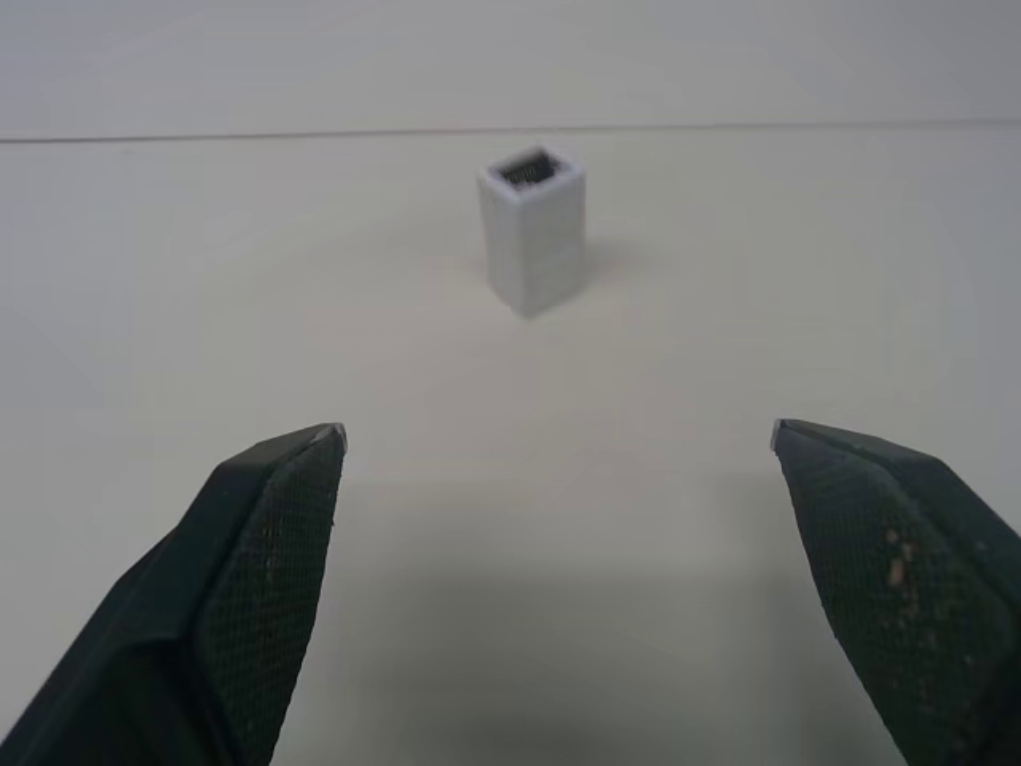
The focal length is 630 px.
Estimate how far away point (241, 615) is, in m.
0.064
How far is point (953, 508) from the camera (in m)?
0.065
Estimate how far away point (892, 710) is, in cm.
7.0
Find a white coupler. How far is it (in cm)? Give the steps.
Location: (533, 229)
Endpoints: (529, 149), (542, 311)
Size in the image = √((542 − 529)² + (311 − 149)²) = 163 px
Physical size ≈ 4.1 cm
Depth = focal length × physical size ÷ size in the image = 630 × 4.1 ÷ 163 = 15.8 cm
